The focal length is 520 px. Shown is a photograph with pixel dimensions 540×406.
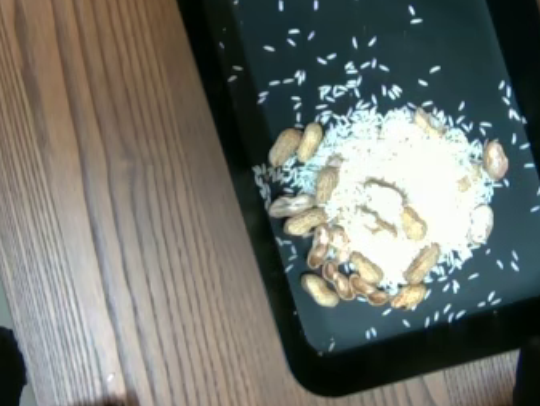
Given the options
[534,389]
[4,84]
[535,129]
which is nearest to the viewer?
[534,389]

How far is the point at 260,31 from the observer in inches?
12.58

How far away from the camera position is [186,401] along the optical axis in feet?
1.138

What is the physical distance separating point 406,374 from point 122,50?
0.264 metres

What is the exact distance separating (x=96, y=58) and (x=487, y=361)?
0.313 m

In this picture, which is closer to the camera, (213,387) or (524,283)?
(524,283)

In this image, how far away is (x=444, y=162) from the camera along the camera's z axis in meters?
0.313

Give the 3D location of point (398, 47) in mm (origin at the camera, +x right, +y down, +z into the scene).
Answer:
(79, -96, 314)

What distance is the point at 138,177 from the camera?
335 millimetres

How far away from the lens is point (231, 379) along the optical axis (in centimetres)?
34.3

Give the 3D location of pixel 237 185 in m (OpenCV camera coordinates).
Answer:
(-0.019, -0.011, 0.312)

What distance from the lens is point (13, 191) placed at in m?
0.342

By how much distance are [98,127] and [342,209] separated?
6.46 inches

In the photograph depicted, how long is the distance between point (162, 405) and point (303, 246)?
14.1 cm

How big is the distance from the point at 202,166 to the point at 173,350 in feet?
0.398

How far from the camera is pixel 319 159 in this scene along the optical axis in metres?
0.320

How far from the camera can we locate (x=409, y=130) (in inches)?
12.38

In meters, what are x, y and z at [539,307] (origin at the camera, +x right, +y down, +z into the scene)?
(0.164, 0.063, 0.319)

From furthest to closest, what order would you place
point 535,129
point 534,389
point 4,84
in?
1. point 4,84
2. point 535,129
3. point 534,389

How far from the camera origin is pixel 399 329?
0.330 meters

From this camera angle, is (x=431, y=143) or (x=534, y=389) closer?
(x=534, y=389)

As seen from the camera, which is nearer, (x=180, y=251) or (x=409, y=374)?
(x=409, y=374)

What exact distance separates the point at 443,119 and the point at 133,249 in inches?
8.32
